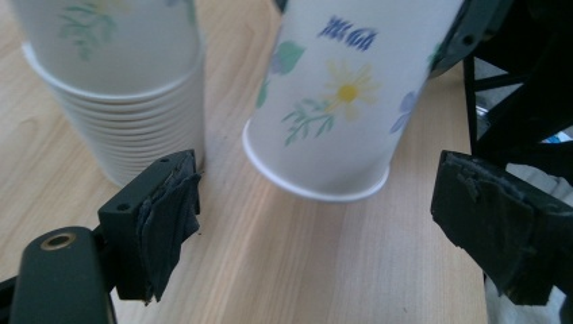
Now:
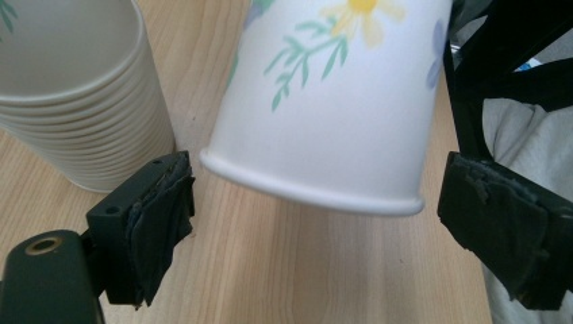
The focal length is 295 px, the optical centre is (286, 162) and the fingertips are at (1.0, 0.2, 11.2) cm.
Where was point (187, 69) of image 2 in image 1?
[227, 92]
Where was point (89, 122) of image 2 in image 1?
[138, 124]
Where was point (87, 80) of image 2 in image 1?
[146, 89]
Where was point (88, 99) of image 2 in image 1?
[142, 104]
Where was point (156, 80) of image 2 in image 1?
[202, 98]
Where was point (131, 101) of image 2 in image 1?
[178, 113]
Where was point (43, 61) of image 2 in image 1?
[118, 67]
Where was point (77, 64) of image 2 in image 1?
[143, 74]
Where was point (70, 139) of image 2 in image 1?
[119, 136]
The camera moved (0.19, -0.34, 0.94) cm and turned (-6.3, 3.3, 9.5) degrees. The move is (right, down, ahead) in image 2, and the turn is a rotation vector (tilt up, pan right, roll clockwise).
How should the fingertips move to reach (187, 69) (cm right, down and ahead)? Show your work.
In image 1: (227, 92)
Lens distortion: small
Corrected for the turn = (227, 92) rotated by (6.3, -3.3, -9.5) degrees = (193, 68)
Parallax in x = 193 - 187 = 6 px, too small to triangulate
Depth by eye ≈ 23.5 cm
Right of the camera = (x - centre x) * depth / focal length = (187 - 286) * 23.5 / 295 = -7.9 cm
Down from the camera = (y - centre y) * depth / focal length = (69 - 162) * 23.5 / 295 = -7.4 cm
From the fingertips = (right, down, depth) - fingertips = (-7.9, -7.4, 23.5) - (1.0, 0.2, 11.2) = (-8.9, -7.6, 12.3) cm
Between the fingers? no
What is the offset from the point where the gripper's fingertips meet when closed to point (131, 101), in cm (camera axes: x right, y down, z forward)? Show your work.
In image 1: (178, 113)
Lens distortion: small
Corrected for the turn = (178, 113) rotated by (6.3, -3.3, -9.5) degrees = (146, 98)
Parallax in x = 146 - 131 = 15 px
Pixels from centre = 146 - 286 = -140 px
Depth = (focal length * move right - pixels from centre * move ahead) / parallax = (295 * 0.19 - (-140) * 0.94) / 15 = (56.05 - (-131.6)) / 15 = 187.65 / 15 = 12.5 cm
Right of the camera = (x - centre x) * depth / focal length = (131 - 286) * 12.5 / 295 = -6.6 cm
Down from the camera = (y - centre y) * depth / focal length = (101 - 162) * 12.5 / 295 = -2.6 cm
From the fingertips = (right, down, depth) - fingertips = (-6.6, -2.6, 12.5) - (1.0, 0.2, 11.2) = (-7.6, -2.8, 1.3) cm
Between the fingers? no
